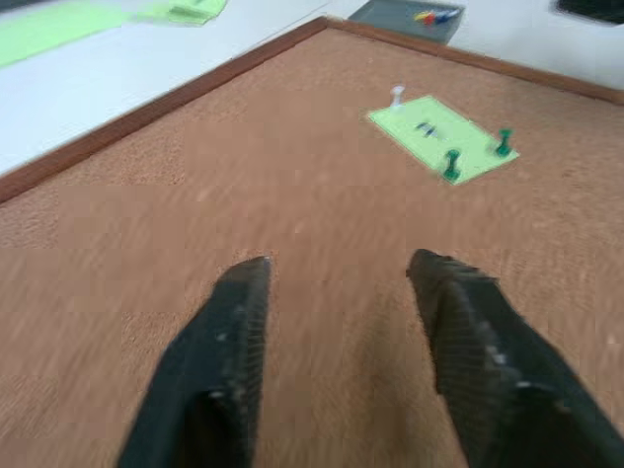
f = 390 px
<question>So how far away from us is the spot at (593, 372) in this picture?</question>
<answer>Approx. 0.124 m.</answer>
<question>Any idea how far the spot at (263, 51) is from the spot at (225, 195)?</question>
<answer>Approx. 0.163 m.</answer>
<question>The spot at (104, 144) and the spot at (242, 48): how much farther off is the second one?</question>
<answer>Approx. 0.118 m.</answer>
<question>I'm trying to figure out if the spot at (263, 51) or the spot at (225, 195) is closer to the camera. Which?</question>
<answer>The spot at (225, 195).</answer>
